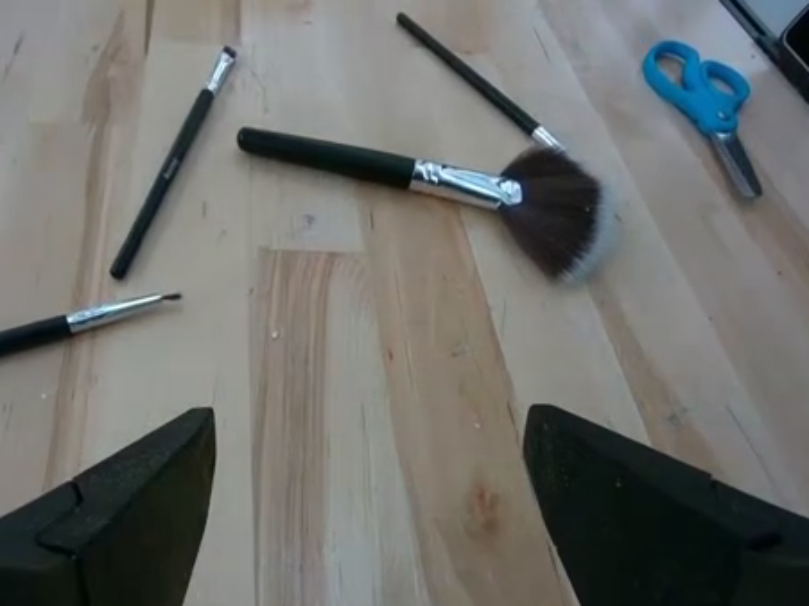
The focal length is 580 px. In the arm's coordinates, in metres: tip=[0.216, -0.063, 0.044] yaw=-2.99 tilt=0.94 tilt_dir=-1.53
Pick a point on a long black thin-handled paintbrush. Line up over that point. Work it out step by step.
Long black thin-handled paintbrush: at (56, 328)
Where the gripper would land: (324, 516)
Error right in the image ≈ -0.082 m
Error up in the image ≈ 0.051 m
Image right, in the arm's axes = (cos(yaw), sin(yaw)) = (cos(-2.99), sin(-2.99)) = (-0.989, -0.151)
Image up, in the arm's axes = (-sin(yaw), cos(yaw)) = (0.151, -0.989)
Move = error right · image right + error up · image up = -0.082 · (-0.989, -0.151) + 0.051 · (0.151, -0.989) = (0.089, -0.038) m
Target = tip + move = (0.216, -0.063) + (0.089, -0.038) = (0.305, -0.101) m
Length of the move = √(0.089² + (-0.038)²) = 0.097 m
Lined up before moving (within 0.02 m)? 0.097 ≥ 0.02, so no
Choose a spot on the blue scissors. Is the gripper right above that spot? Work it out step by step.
Blue scissors: at (711, 106)
Where the gripper would land: (324, 516)
Error right in the image ≈ 0.197 m
Error up in the image ≈ 0.210 m
Image right, in the arm's axes = (cos(yaw), sin(yaw)) = (cos(-2.99), sin(-2.99)) = (-0.989, -0.151)
Image up, in the arm's axes = (-sin(yaw), cos(yaw)) = (0.151, -0.989)
Move = error right · image right + error up · image up = 0.197 · (-0.989, -0.151) + 0.210 · (0.151, -0.989) = (-0.163, -0.237) m
Target = tip + move = (0.216, -0.063) + (-0.163, -0.237) = (0.053, -0.300) m
Length of the move = √((-0.163)² + (-0.237)²) = 0.288 m
Lined up (within 0.02 m)? 0.288 ≥ 0.02, so no
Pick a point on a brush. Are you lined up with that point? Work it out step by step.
Brush: at (548, 196)
Where the gripper would land: (324, 516)
Error right in the image ≈ 0.085 m
Error up in the image ≈ 0.122 m
Image right, in the arm's axes = (cos(yaw), sin(yaw)) = (cos(-2.99), sin(-2.99)) = (-0.989, -0.151)
Image up, in the arm's axes = (-sin(yaw), cos(yaw)) = (0.151, -0.989)
Move = error right · image right + error up · image up = 0.085 · (-0.989, -0.151) + 0.122 · (0.151, -0.989) = (-0.066, -0.133) m
Target = tip + move = (0.216, -0.063) + (-0.066, -0.133) = (0.150, -0.196) m
Length of the move = √((-0.066)² + (-0.133)²) = 0.148 m
Lined up (within 0.02 m)? 0.148 ≥ 0.02, so no
